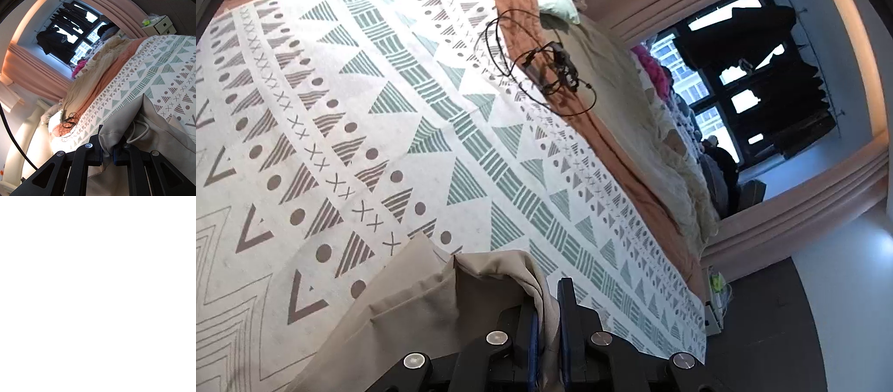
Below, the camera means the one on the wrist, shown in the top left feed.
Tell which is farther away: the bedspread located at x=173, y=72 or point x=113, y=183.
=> The bedspread located at x=173, y=72 is further.
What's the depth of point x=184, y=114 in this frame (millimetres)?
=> About 178 millimetres.
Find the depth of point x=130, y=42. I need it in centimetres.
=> Point x=130, y=42 sits about 84.7 centimetres away.
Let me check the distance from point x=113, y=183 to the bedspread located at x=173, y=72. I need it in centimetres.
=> I'd say 42.5 centimetres.
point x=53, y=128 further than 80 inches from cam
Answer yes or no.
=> No
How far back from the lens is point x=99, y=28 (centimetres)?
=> The depth is 146.2 centimetres.
